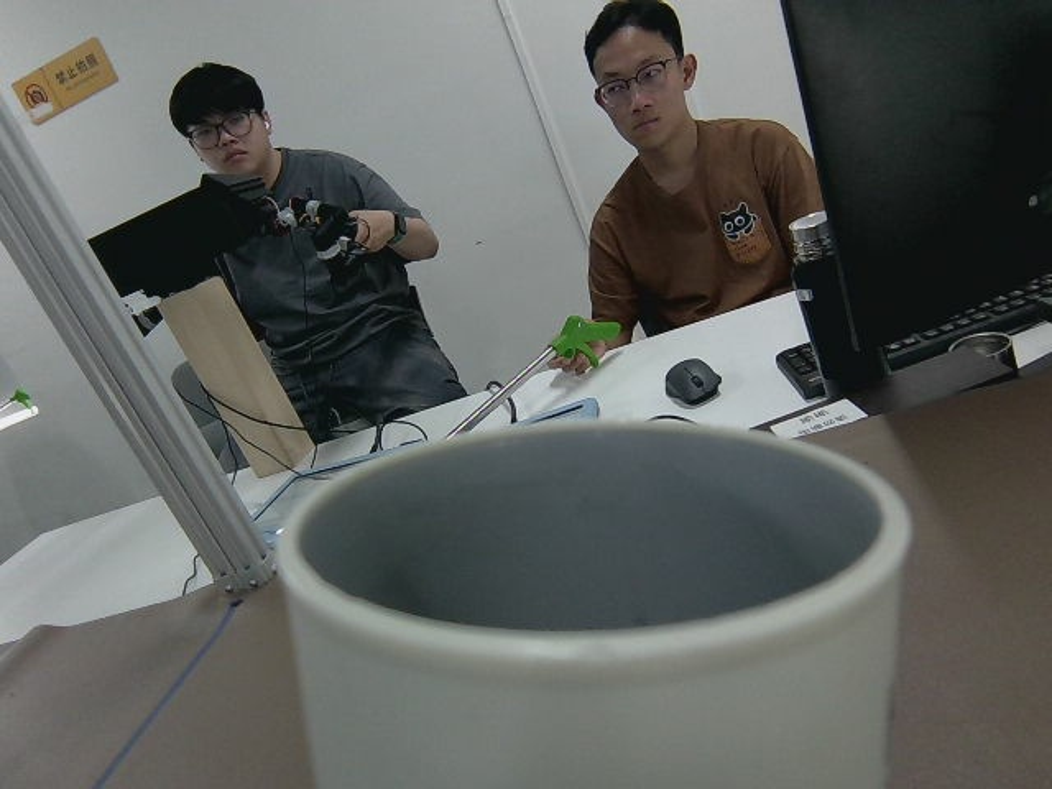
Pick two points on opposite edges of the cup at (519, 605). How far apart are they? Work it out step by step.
Real size ≈ 7.4 cm
Opposite edges: (288, 605), (899, 605)
Apparent size = 899 - 288 = 611 px
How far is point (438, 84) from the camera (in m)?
2.423
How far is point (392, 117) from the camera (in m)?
2.479
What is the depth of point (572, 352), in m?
1.286
